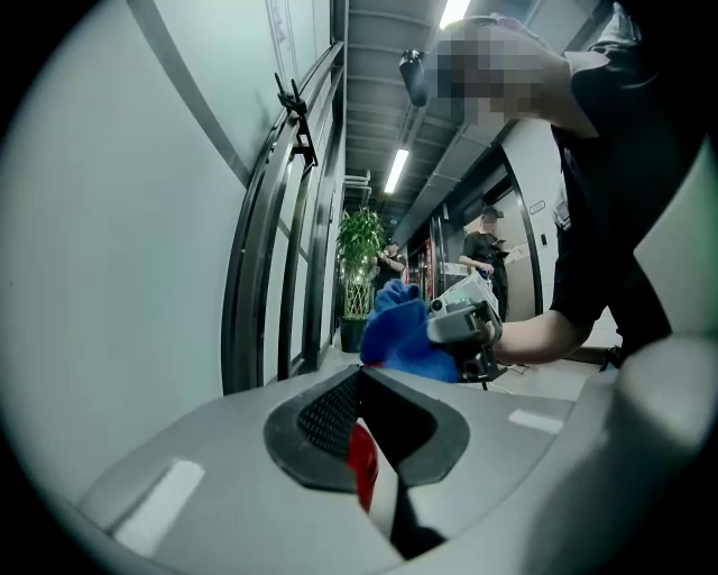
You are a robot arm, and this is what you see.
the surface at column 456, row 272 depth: 317.6cm
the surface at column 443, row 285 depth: 319.3cm
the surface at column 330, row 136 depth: 137.0cm
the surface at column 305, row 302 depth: 113.9cm
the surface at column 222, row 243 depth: 31.2cm
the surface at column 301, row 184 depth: 61.2cm
